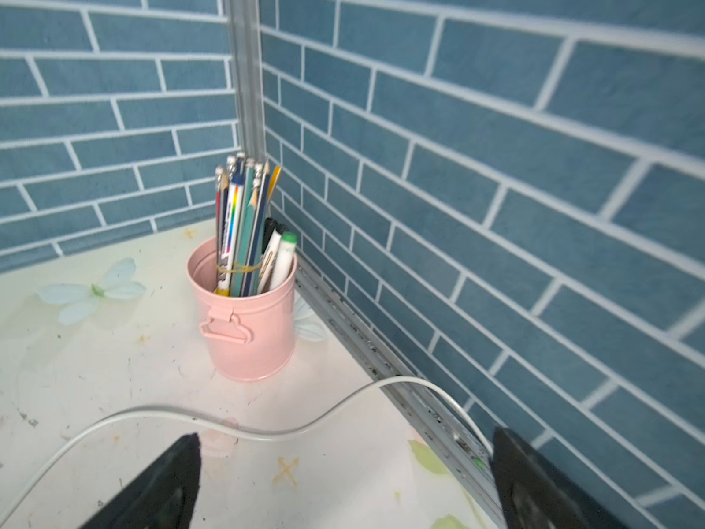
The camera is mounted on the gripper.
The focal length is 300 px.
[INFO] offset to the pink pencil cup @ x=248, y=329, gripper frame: 8.0 centimetres to the left; 6.9 centimetres down; 15.0 centimetres forward
